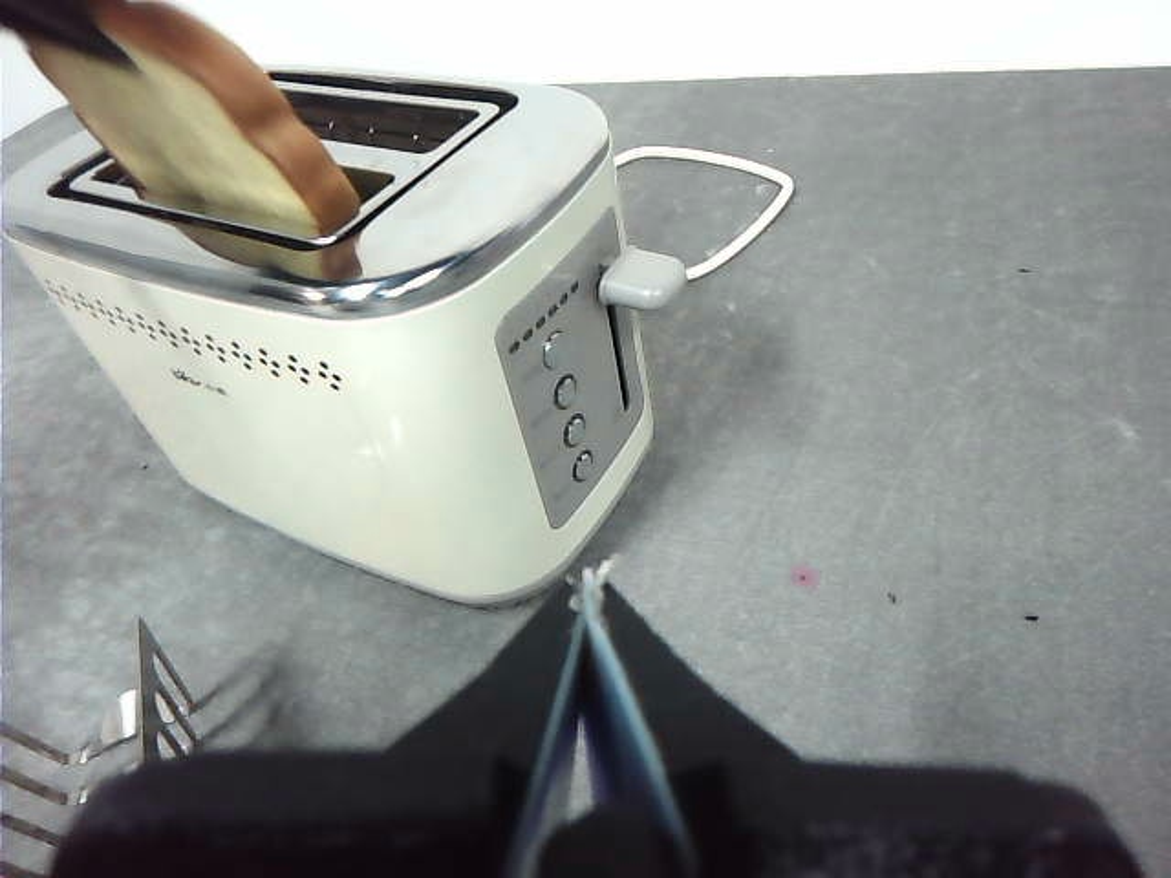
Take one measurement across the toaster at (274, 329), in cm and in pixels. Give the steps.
True size ≈ 24.2 cm
Edge pixels: (65, 317), (642, 352)
Size in pixels = √((642 − 65)² + (352 − 317)²) = 578 px
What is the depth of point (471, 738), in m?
0.08
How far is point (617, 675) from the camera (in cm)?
9.7
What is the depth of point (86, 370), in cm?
54.8
